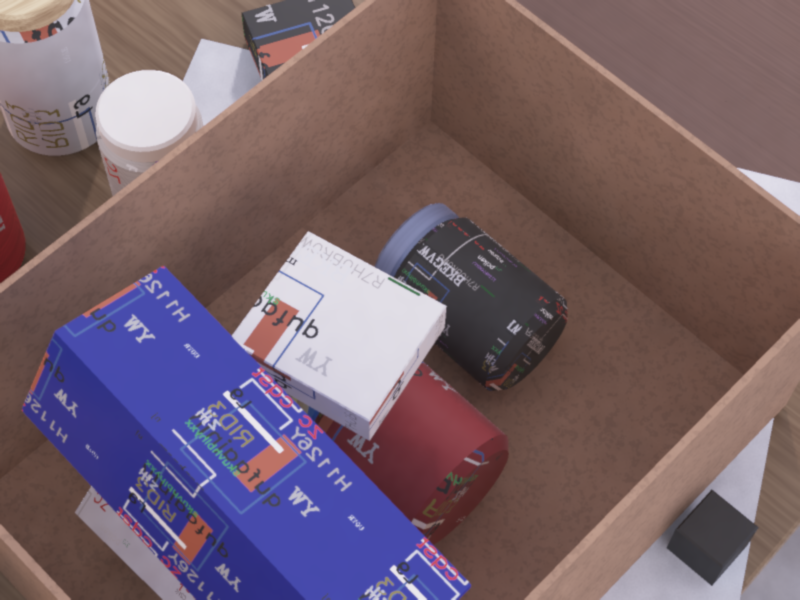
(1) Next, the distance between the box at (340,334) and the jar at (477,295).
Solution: roughly 11.9 centimeters
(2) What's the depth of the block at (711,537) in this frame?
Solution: roughly 85.4 centimeters
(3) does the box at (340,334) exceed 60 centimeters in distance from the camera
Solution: yes
